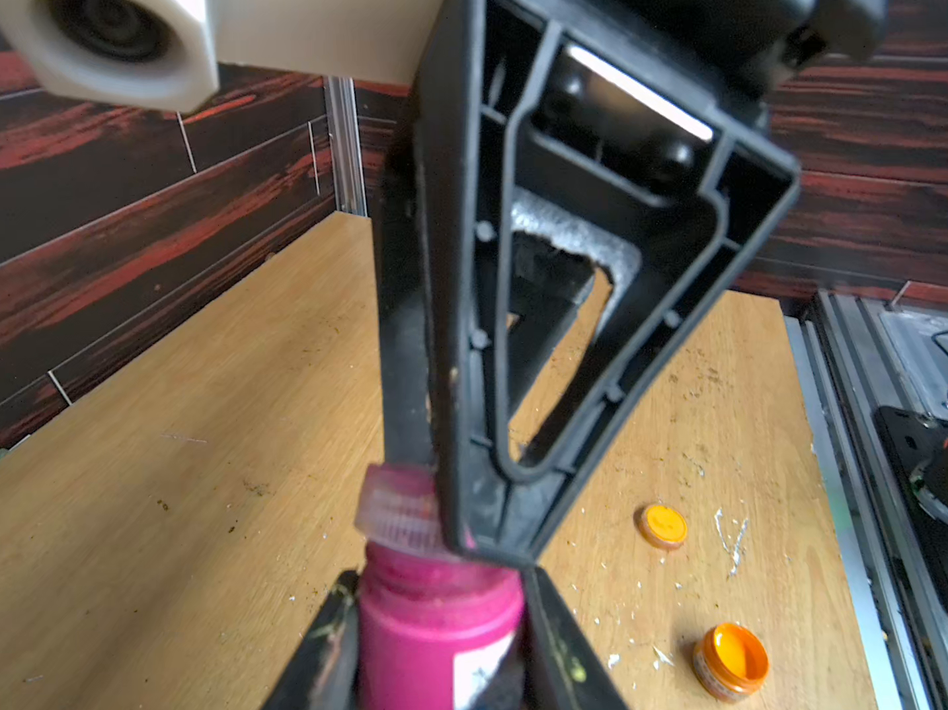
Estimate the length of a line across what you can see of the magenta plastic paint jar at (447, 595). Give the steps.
Physical size: about 2.9 cm
Edge pixels: (358, 597), (523, 594)
Size in pixels = sqrt((523 - 358)^2 + (597 - 594)^2) = 165 px
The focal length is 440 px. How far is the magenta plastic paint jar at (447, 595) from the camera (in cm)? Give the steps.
Distance from the camera = focal length * physical size / size in pixels = 440 * 2.9 / 165 = 7.7 cm
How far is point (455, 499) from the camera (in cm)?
6.8
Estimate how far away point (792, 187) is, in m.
0.076
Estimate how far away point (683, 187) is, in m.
0.077
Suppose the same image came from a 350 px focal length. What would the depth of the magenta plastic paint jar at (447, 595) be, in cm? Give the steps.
Distance from the camera = focal length * physical size / size in pixels = 350 * 2.9 / 165 = 6.2 cm
